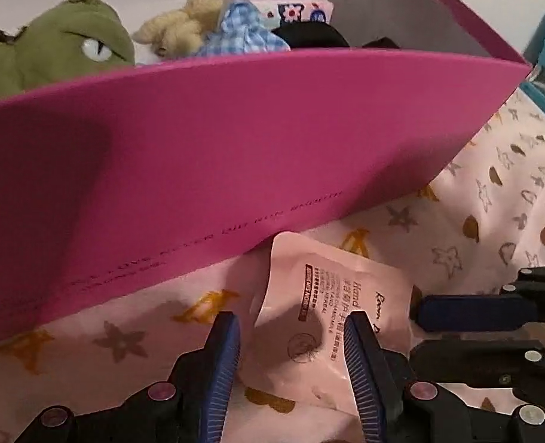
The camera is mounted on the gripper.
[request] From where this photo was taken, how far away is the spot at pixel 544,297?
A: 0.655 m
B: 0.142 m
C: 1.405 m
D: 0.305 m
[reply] B
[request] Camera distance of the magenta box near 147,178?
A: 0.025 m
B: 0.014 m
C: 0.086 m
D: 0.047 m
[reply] C
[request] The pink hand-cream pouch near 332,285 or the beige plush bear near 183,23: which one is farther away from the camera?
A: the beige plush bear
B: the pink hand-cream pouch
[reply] A
